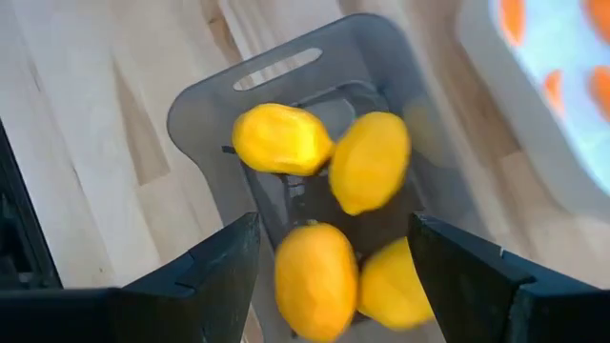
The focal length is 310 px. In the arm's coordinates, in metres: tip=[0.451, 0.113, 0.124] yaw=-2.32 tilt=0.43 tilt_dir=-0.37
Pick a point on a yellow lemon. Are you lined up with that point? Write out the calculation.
Yellow lemon: at (316, 270)
Where the gripper would land: (351, 206)
Gap right in the image ≈ -0.020 m
Gap up in the image ≈ -0.037 m
Image right, in the arm's axes = (cos(yaw), sin(yaw)) = (cos(-2.32), sin(-2.32)) = (-0.681, -0.732)
Image up, in the arm's axes = (-sin(yaw), cos(yaw)) = (0.732, -0.681)
Move = gap right × image right + gap up × image up = -0.020 × (-0.681, -0.732) + (-0.037) × (0.732, -0.681) = (-0.013, 0.040) m
Target = tip + move = (0.451, 0.113) + (-0.013, 0.040) = (0.438, 0.153) m
Distance to move = √((-0.013)² + 0.040²) = 0.042 m
Lined up (within 0.02 m)? 0.042 ≥ 0.02, so no
